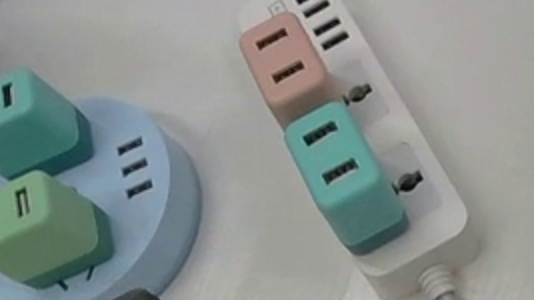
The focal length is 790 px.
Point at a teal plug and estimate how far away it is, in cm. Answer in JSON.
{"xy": [353, 191], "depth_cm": 26.6}
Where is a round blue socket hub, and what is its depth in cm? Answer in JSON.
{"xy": [139, 175], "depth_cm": 34.9}
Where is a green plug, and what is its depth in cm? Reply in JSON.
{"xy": [37, 231], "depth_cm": 29.9}
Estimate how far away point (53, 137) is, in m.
0.338
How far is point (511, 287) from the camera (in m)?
0.318
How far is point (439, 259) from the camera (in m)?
0.309
